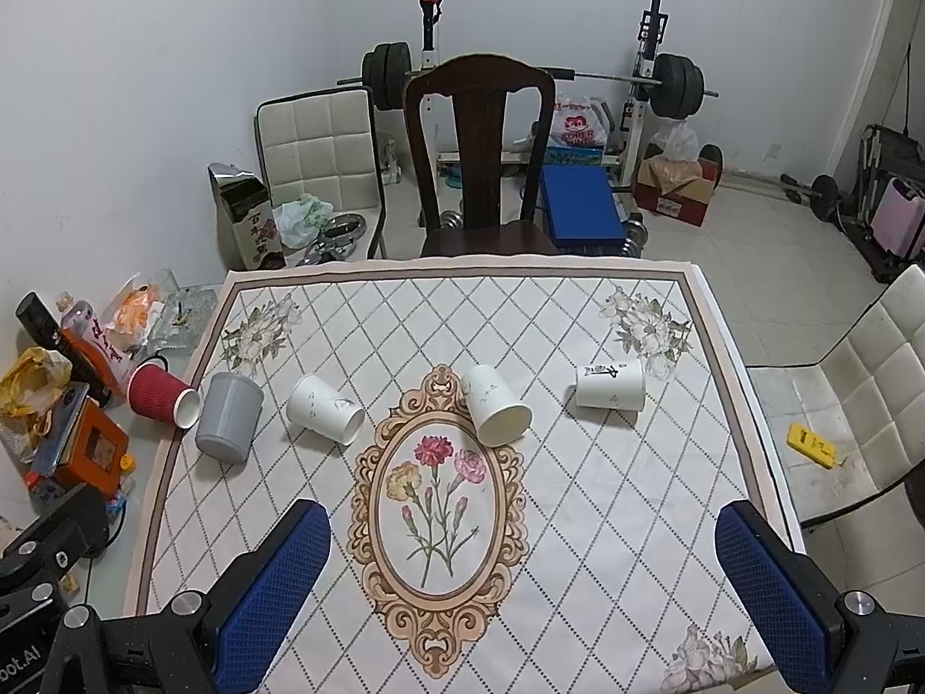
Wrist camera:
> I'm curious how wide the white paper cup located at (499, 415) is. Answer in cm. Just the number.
5.9
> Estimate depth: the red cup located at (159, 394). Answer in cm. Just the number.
52.0
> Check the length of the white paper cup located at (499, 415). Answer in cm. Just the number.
10.4
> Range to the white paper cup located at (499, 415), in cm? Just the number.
54.1
